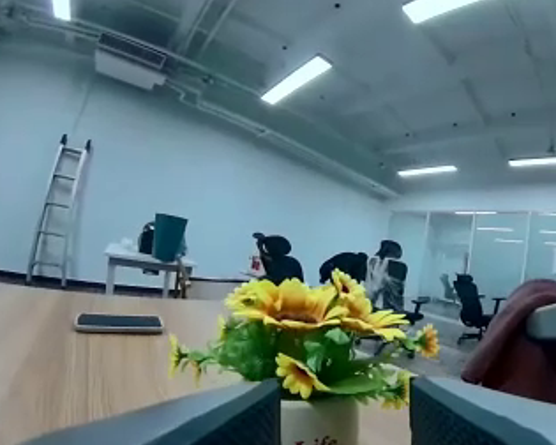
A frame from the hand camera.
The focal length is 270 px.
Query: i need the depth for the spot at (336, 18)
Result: I'd say 110.2 inches.
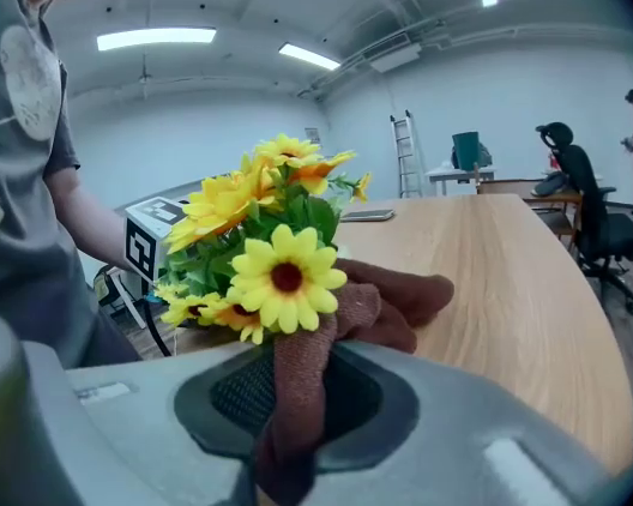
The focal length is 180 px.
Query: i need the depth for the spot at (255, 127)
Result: I'd say 114.7 inches.
